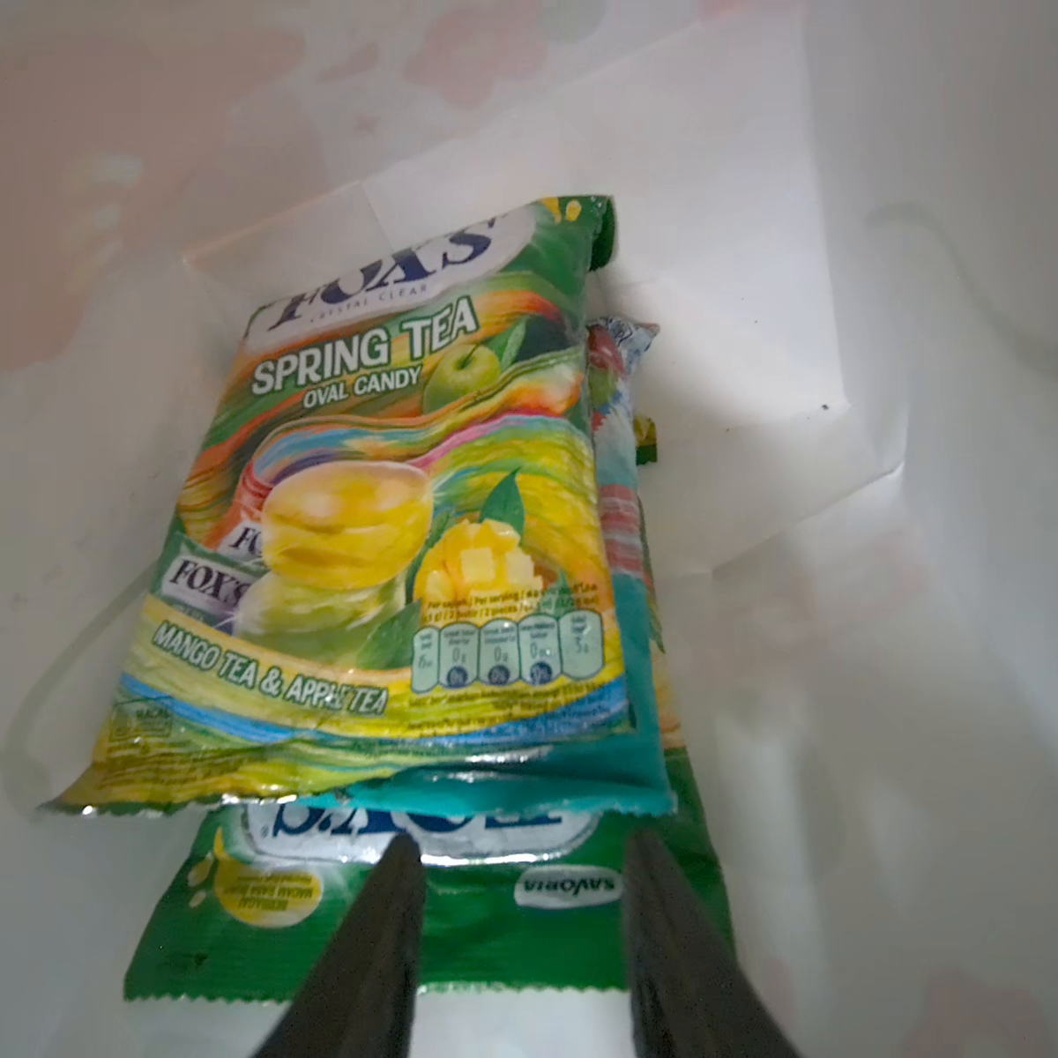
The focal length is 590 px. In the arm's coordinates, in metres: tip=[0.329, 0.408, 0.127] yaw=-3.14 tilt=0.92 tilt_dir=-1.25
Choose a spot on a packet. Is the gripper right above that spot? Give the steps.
Packet: pixel (380, 619)
Going straight down, the gripper lands at: (581, 843)
Gap right in the picture ≈ -0.041 m
Gap up in the picture ≈ 0.045 m
Picture right, in the arm's axes = (cos(yaw), sin(yaw)) = (cos(-3.14), sin(-3.14)) = (-1.000, -0.002)
Picture up, in the arm's axes = (-sin(yaw), cos(yaw)) = (0.002, -1.000)
Move = gap right * picture right + gap up * picture up = -0.041 * (-1.000, -0.002) + 0.045 * (0.002, -1.000) = (0.041, -0.045) m
Target = tip + move = (0.329, 0.408) + (0.041, -0.045) = (0.370, 0.363) m
Distance to move = sqrt(0.041^2 + (-0.045)^2) = 0.061 m
Lined up (within 0.02 m)? 0.061 >= 0.02, so no
